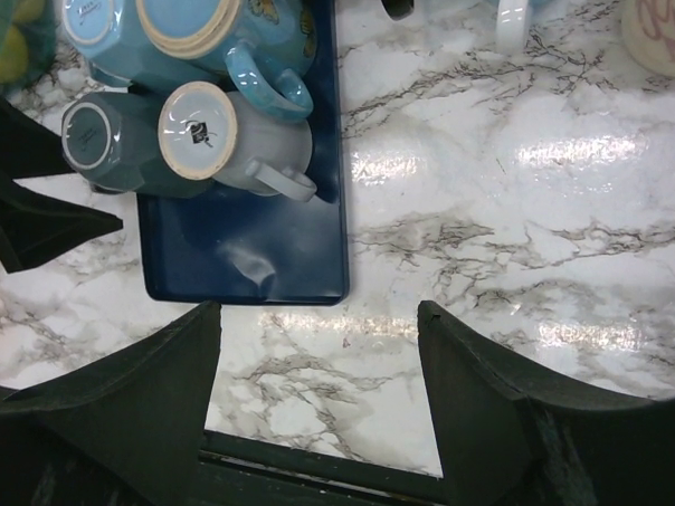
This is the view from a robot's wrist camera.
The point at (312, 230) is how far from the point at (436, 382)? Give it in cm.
27.1 cm
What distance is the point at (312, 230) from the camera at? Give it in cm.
37.9 cm
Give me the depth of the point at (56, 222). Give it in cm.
31.9 cm
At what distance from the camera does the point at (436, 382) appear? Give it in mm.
118 mm
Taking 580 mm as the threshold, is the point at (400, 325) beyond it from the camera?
Nope
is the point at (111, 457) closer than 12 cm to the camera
Yep
